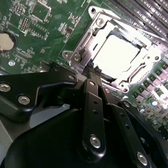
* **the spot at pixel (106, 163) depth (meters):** 0.063
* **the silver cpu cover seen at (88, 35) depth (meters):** 0.149
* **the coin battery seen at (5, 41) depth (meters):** 0.151
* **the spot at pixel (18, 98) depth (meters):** 0.070
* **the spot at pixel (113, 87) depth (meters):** 0.186
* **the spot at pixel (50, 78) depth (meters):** 0.098
